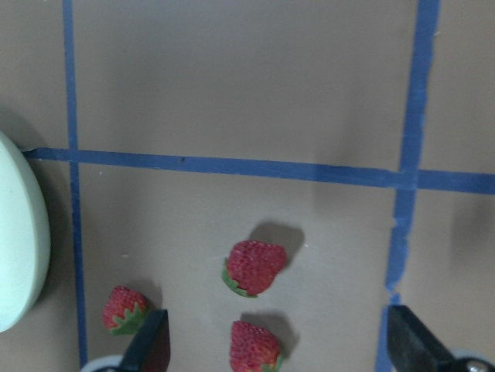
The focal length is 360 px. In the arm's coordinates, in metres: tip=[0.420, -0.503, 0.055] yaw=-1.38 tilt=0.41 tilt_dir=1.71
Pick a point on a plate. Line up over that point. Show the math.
Plate: pixel (25, 232)
Spot straight below the gripper: (310, 274)
Offset right in the picture ≈ -0.244 m
Offset up in the picture ≈ 0.013 m
Picture right, in the arm's axes = (cos(yaw), sin(yaw)) = (cos(-1.38), sin(-1.38)) = (0.190, -0.982)
Picture up, in the arm's axes = (-sin(yaw), cos(yaw)) = (0.982, 0.190)
Move = offset right · picture right + offset up · picture up = -0.244 · (0.190, -0.982) + 0.013 · (0.982, 0.190) = (-0.034, 0.242) m
Goal = tip + move = (0.420, -0.503) + (-0.034, 0.242) = (0.386, -0.261) m
Length of the move = √((-0.034)² + 0.242²) = 0.244 m
Lined up to begin with (within 0.02 m)? 0.244 ≥ 0.02, so no
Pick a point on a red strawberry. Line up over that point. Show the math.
Red strawberry: pixel (126, 308)
Spot straight below the gripper: (310, 274)
Offset right in the picture ≈ -0.126 m
Offset up in the picture ≈ -0.032 m
Picture right, in the arm's axes = (cos(yaw), sin(yaw)) = (cos(-1.38), sin(-1.38)) = (0.190, -0.982)
Picture up, in the arm's axes = (-sin(yaw), cos(yaw)) = (0.982, 0.190)
Move = offset right · picture right + offset up · picture up = -0.126 · (0.190, -0.982) + (-0.032) · (0.982, 0.190) = (-0.055, 0.118) m
Goal = tip + move = (0.420, -0.503) + (-0.055, 0.118) = (0.365, -0.385) m
Length of the move = √((-0.055)² + 0.118²) = 0.130 m
Lined up to begin with (within 0.02 m)? 0.130 ≥ 0.02, so no
